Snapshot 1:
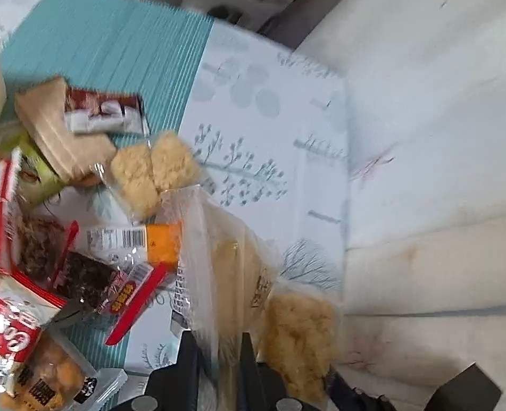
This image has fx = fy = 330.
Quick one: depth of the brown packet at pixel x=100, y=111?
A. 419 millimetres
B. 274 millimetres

B.

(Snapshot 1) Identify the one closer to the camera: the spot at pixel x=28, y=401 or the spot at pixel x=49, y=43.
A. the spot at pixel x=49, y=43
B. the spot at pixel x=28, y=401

B.

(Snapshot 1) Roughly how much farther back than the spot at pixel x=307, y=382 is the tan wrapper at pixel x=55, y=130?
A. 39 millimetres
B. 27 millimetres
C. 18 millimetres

A.

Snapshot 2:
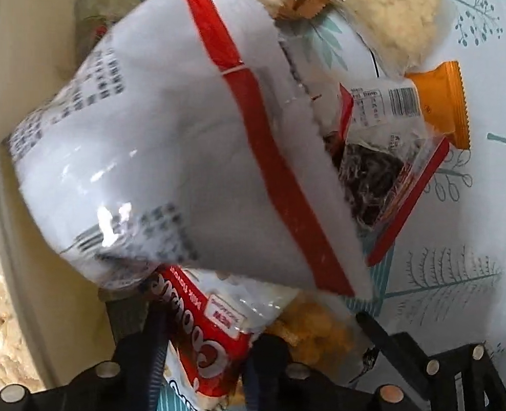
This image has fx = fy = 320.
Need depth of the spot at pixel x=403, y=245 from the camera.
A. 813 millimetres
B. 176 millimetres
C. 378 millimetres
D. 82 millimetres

B.

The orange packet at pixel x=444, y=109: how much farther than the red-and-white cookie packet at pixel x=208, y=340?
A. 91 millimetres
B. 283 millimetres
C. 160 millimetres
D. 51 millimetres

D.

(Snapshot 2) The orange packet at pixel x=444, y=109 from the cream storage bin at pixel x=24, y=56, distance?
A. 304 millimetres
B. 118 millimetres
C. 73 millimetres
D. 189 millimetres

D.

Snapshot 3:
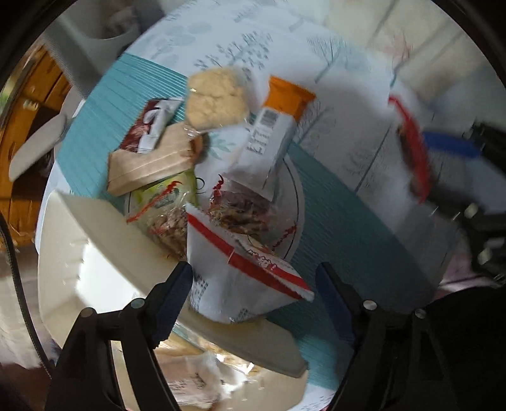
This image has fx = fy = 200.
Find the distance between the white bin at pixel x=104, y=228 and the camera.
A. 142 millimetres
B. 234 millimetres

A.

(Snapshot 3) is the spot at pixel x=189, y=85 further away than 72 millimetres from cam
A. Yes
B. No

A.

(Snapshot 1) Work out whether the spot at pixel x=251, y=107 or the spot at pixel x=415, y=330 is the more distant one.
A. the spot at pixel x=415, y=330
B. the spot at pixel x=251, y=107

B.

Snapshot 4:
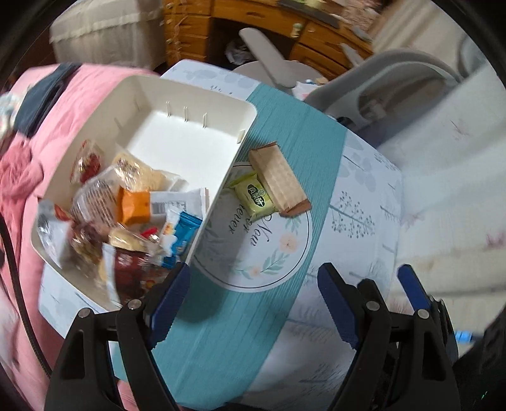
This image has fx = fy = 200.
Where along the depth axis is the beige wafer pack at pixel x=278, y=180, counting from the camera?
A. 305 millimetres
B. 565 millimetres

A.

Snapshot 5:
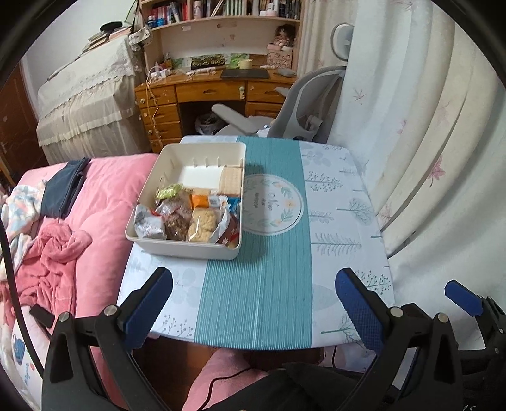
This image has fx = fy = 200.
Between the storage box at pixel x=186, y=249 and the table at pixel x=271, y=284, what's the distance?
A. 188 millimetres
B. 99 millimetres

A.

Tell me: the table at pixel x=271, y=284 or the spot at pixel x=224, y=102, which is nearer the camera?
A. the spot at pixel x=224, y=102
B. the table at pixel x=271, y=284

B.

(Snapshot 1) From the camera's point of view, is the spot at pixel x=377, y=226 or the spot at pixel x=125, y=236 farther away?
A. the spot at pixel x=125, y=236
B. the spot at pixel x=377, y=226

B.

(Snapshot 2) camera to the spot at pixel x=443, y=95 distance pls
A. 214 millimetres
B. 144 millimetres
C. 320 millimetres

B.

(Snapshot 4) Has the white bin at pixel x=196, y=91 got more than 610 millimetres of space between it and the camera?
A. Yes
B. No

B.

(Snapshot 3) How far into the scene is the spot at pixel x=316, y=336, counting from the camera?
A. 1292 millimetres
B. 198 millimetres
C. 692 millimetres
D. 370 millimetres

B.

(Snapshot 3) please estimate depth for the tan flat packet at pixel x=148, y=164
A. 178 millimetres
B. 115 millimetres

A.

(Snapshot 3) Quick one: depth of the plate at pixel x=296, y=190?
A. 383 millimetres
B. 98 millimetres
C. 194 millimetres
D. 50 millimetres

C.

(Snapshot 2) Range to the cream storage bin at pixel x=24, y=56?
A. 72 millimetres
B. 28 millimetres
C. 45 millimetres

A.

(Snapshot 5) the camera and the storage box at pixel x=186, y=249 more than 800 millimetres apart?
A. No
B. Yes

A.

